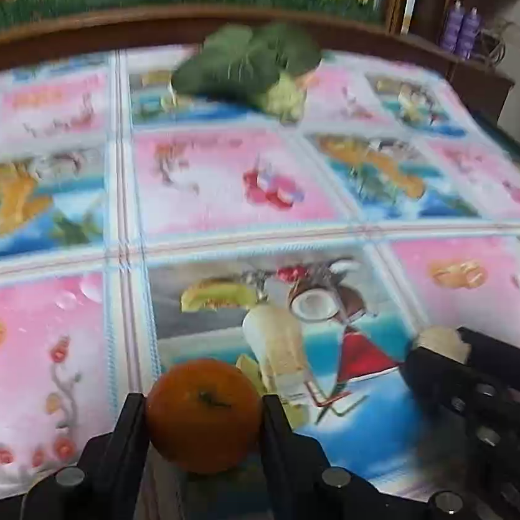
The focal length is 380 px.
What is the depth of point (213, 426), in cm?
10.3
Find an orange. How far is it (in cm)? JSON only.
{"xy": [202, 408], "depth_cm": 10.4}
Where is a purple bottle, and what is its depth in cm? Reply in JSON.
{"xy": [454, 20], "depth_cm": 86.4}
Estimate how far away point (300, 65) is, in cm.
32.1
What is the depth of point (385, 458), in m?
0.136
